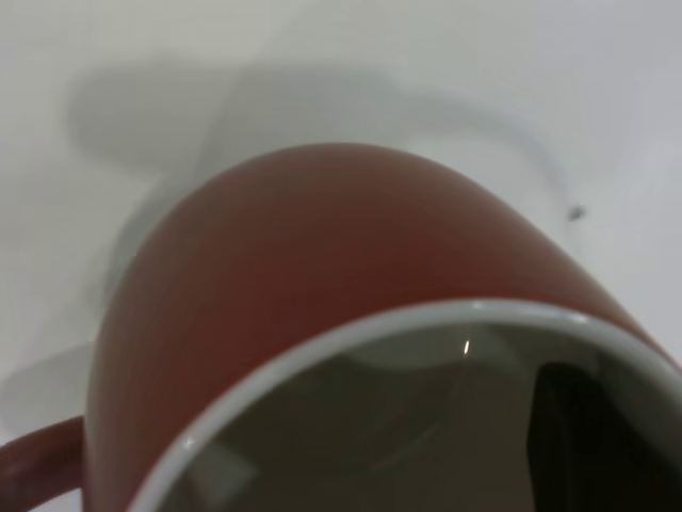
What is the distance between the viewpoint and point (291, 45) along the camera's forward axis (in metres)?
0.202

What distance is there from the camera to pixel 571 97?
0.739 ft

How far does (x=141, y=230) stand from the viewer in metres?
0.198

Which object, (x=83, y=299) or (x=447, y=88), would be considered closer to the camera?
(x=83, y=299)

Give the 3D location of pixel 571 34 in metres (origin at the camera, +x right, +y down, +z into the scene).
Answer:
(0.075, -0.077, 0.222)

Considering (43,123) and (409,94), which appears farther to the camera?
(409,94)

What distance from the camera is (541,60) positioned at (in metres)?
0.221

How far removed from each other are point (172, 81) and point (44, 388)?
9.8cm

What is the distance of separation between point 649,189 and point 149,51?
17.6 centimetres

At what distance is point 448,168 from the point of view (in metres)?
0.217

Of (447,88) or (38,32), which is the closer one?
(38,32)

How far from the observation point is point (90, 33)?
0.619ft

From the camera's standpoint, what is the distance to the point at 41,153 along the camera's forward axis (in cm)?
18.8

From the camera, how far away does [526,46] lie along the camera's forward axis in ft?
0.719

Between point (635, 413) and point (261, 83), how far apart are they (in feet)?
0.473

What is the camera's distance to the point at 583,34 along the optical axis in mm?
223

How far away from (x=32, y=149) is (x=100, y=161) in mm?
18

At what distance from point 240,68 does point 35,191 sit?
69 millimetres

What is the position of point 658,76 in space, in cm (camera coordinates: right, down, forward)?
(10.9, -6.6, 23.1)

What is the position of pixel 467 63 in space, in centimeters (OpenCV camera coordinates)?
(3.9, -6.6, 21.5)

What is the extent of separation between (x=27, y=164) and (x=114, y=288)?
0.042m
